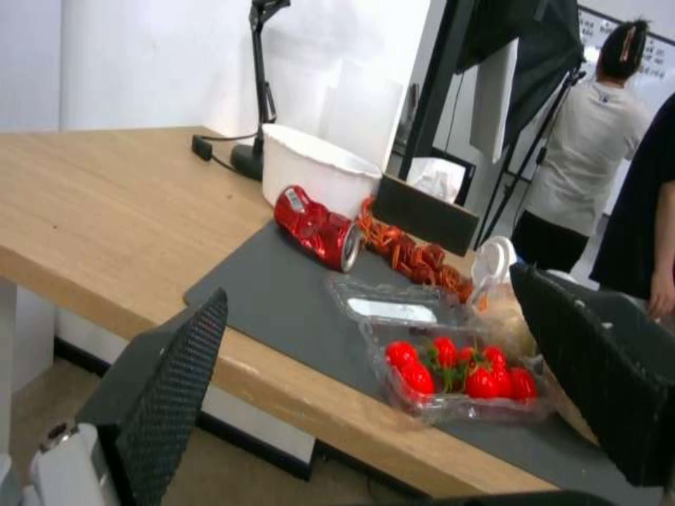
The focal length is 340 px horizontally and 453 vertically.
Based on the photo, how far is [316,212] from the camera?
1.592 ft

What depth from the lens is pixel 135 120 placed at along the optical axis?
3.007ft

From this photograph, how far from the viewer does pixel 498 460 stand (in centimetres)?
27.7

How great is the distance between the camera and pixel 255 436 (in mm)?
1107

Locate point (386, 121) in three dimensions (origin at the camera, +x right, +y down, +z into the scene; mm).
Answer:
(109, -239, 781)

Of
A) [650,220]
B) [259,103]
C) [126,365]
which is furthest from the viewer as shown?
[650,220]

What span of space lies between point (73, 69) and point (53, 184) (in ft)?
2.42

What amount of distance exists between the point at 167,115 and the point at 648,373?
40.54 inches

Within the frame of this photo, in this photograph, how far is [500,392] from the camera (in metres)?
0.32

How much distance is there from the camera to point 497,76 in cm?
124.2

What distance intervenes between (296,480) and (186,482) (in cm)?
33.1

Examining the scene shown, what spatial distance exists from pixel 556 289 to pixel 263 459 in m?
1.17

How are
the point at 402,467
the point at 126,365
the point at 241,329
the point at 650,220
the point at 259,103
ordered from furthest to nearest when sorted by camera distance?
the point at 650,220 → the point at 259,103 → the point at 241,329 → the point at 402,467 → the point at 126,365

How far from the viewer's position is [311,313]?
35.6cm

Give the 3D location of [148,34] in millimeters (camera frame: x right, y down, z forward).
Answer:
(-486, -436, 861)

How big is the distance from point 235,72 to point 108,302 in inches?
27.63

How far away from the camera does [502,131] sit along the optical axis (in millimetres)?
1205

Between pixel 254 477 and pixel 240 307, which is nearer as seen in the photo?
pixel 240 307

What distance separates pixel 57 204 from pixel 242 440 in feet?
2.96

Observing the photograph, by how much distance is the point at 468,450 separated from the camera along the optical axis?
10.82 inches

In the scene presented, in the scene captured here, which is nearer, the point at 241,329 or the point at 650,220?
the point at 241,329

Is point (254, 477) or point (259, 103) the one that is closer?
point (259, 103)

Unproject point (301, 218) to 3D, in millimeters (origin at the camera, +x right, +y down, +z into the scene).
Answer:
(-51, -44, 476)
